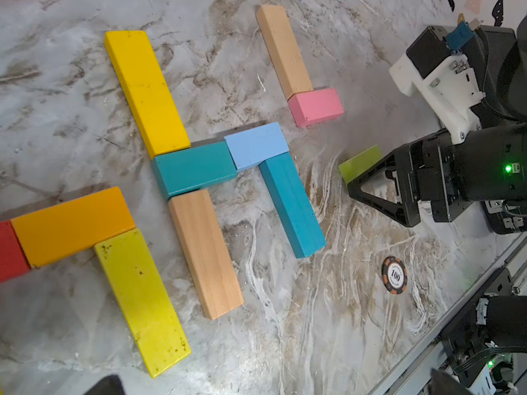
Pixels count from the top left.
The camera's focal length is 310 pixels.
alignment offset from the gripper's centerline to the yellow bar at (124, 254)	Left by 9.9 cm, then down by 2.4 cm
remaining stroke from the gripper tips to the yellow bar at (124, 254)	10.6 cm
